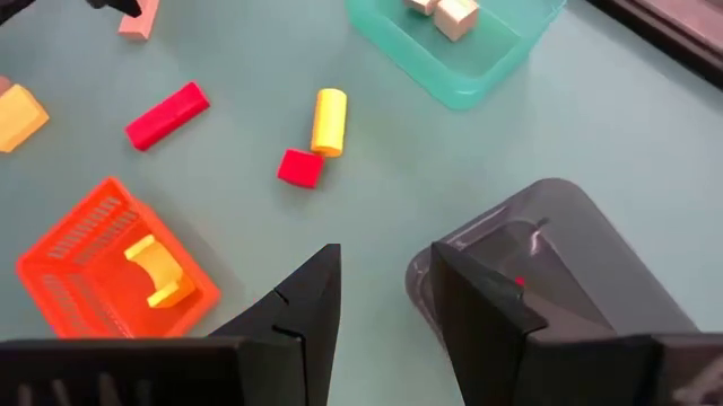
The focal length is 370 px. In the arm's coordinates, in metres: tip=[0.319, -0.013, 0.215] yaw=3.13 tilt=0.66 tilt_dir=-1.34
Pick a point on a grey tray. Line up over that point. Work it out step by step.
Grey tray: pixel (554, 241)
Going straight down, the gripper lands at: (417, 292)
Error right in the image ≈ 0.118 m
Error up in the image ≈ 0.041 m
Image right, in the arm's axes = (cos(yaw), sin(yaw)) = (cos(3.13), sin(3.13)) = (-1.000, 0.012)
Image up, in the arm's axes = (-sin(yaw), cos(yaw)) = (-0.012, -1.000)
Move = error right * image right + error up * image up = 0.118 * (-1.000, 0.012) + 0.041 * (-0.012, -1.000) = (-0.118, -0.040) m
Goal = tip + move = (0.319, -0.013) + (-0.118, -0.040) = (0.201, -0.053) m
Distance to move = sqrt((-0.118)^2 + (-0.040)^2) = 0.125 m
Already lined up (within 0.02 m)? 0.125 >= 0.02, so no
